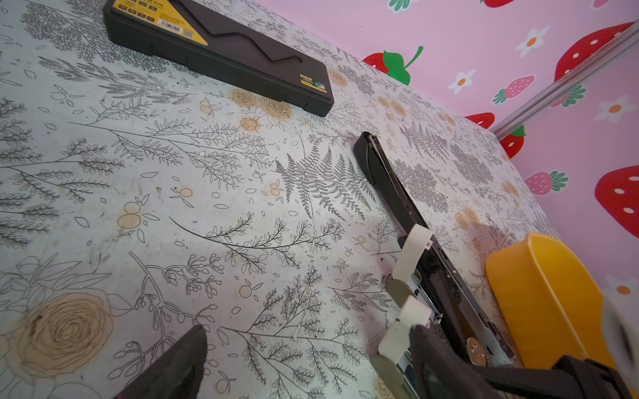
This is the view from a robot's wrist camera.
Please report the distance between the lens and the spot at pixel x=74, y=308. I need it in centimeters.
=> I'd estimate 12.7 centimeters.
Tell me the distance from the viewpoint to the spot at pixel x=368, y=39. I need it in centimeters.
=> Approximately 48.9 centimeters.
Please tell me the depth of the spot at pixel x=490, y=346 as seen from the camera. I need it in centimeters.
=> That's 21.7 centimeters.
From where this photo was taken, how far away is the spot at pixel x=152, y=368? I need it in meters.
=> The depth is 0.070 meters.
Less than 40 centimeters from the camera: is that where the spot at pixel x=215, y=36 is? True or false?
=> True
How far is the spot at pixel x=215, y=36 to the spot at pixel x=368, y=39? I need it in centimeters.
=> Roughly 36.9 centimeters in a straight line.
